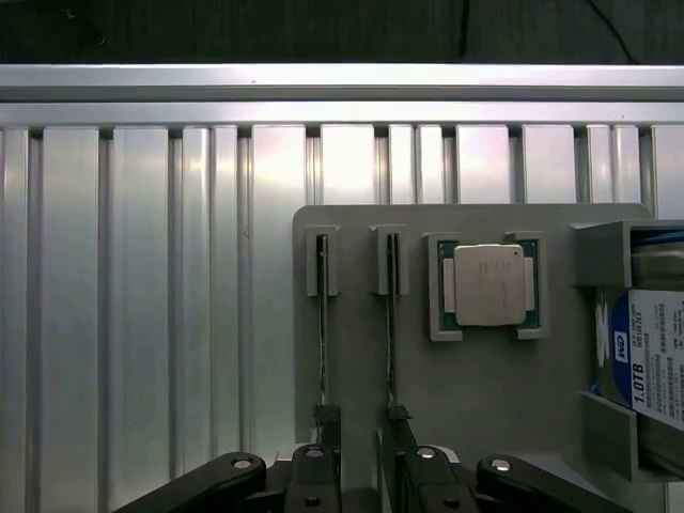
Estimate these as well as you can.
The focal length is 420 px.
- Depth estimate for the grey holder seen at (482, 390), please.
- approximately 9.2 inches
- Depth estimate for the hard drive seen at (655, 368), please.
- approximately 7.5 inches
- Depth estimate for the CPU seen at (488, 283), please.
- approximately 8.8 inches
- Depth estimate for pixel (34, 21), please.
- approximately 42.0 inches
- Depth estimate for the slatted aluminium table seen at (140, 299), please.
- approximately 9.4 inches
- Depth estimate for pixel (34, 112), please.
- approximately 9.4 inches
